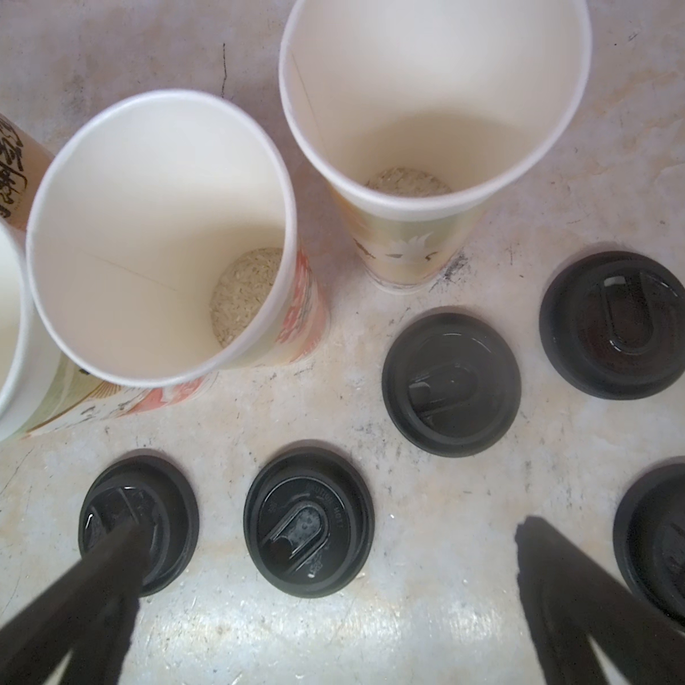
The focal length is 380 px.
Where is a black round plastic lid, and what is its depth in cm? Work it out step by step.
Position in the image: (309, 503)
Opposite edges: (244, 522), (373, 522)
Apparent span = 373 − 244 = 129 px
Actual span ≈ 8.6 cm
Distance = focal length × actual span ÷ apparent span = 380 × 8.6 ÷ 129 = 25.3 cm
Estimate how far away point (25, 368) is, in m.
0.123
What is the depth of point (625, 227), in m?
0.263
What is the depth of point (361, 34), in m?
0.134
